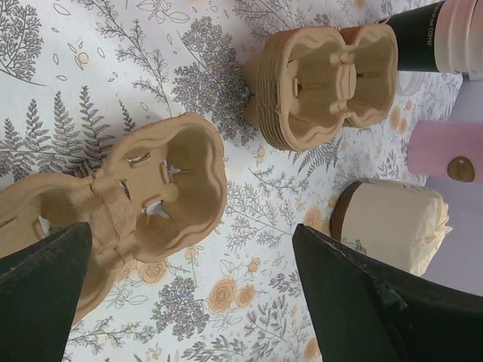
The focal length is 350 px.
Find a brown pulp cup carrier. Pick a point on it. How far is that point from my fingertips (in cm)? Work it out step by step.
Where the fingertips would meet: at (192, 233), depth ≈ 14.9 cm
Brown pulp cup carrier: at (318, 80), depth ≈ 34.5 cm
Ahead = object depth − fingertip depth = 34.5 − 14.9 = 19.6 cm
Right of the fingertips ≈ 12.4 cm
Down from the fingertips ≈ -12.8 cm
Total distance = √(ahead² + right² + down²) = √(19.6² + 12.4² + (-12.8)²) = 26.5 cm
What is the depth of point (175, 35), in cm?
28.7
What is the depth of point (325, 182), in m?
0.479
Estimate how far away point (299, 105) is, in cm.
36.3
